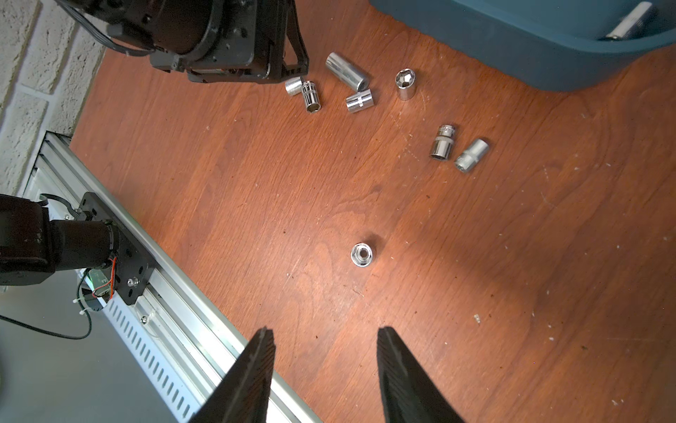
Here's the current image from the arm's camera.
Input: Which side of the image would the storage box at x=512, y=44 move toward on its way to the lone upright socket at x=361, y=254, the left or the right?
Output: left
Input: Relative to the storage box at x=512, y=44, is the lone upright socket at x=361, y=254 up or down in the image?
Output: down
